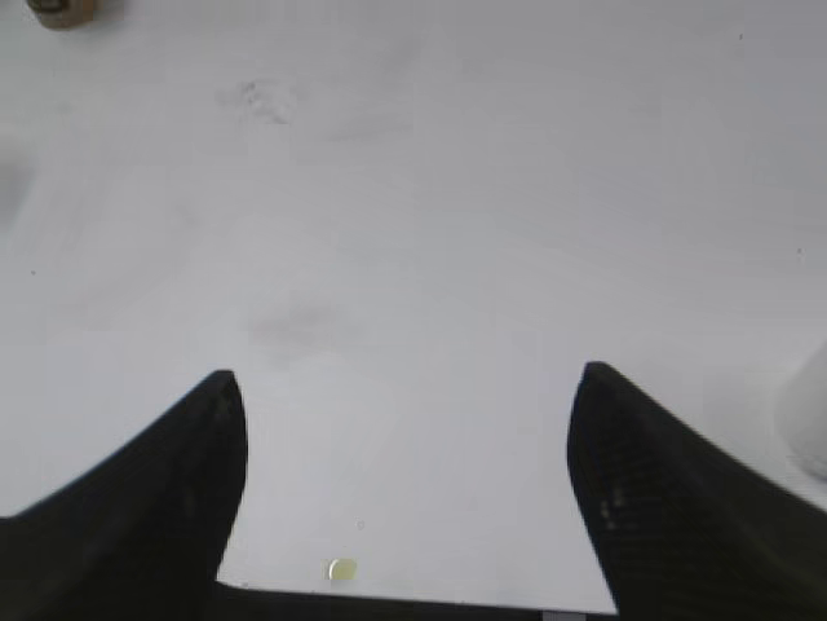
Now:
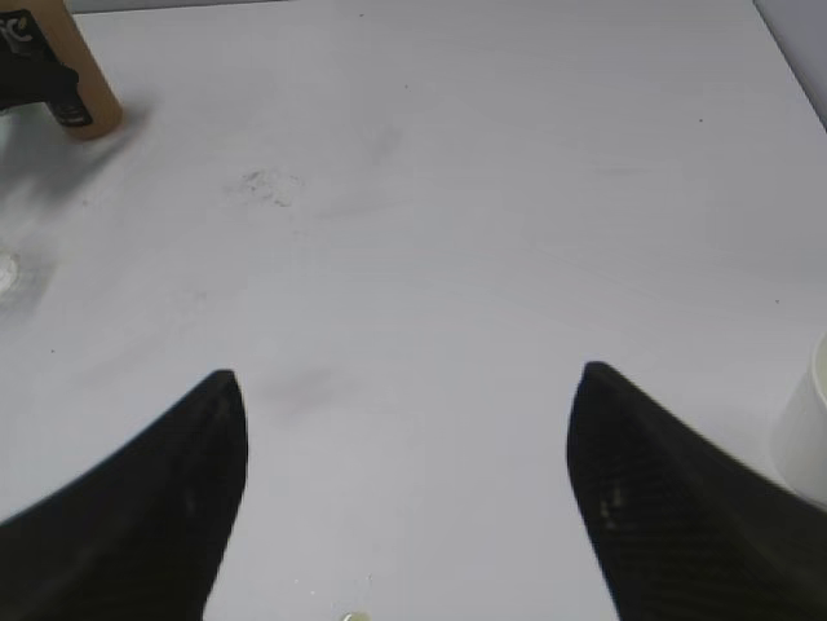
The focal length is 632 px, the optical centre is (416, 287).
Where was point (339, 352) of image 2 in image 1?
[337, 291]
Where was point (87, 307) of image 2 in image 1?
[66, 222]
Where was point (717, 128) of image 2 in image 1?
[756, 67]
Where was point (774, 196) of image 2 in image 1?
[809, 149]
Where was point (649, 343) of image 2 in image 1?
[663, 303]
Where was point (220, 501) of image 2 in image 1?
on the gripper
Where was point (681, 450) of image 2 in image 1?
on the gripper
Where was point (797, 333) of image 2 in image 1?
[817, 301]
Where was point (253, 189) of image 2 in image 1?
[248, 100]
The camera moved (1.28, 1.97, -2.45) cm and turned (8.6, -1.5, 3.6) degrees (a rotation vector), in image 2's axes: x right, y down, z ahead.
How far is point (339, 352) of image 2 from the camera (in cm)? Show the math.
In image 1: (337, 291)
Lens distortion: small
With the camera's turn undone = (337, 291) rotated by (-8.6, 1.5, -3.6) degrees = (356, 391)
Parallax in y = 391 − 352 = 39 px
Pixels from centre = 391 − 287 = 104 px
Depth = (focal length × move down − pixels from centre × move ahead) / parallax = (632 × 1.97 − 104 × (-2.45)) / 39 = (1245.04 − (-254.8)) / 39 = 1499.84 / 39 = 38.5 cm
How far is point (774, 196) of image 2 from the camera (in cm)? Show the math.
In image 1: (809, 149)
Lens distortion: small
With the camera's turn undone = (809, 149) rotated by (-8.6, 1.5, -3.6) degrees = (816, 220)
Parallax in x = 816 − 774 = 42 px
Pixels from centre = 816 − 416 = 400 px
Depth = (focal length × move right − pixels from centre × move ahead) / parallax = (632 × 1.28 − 400 × (-2.45)) / 42 = (808.96 − (-980)) / 42 = 1788.96 / 42 = 42.6 cm
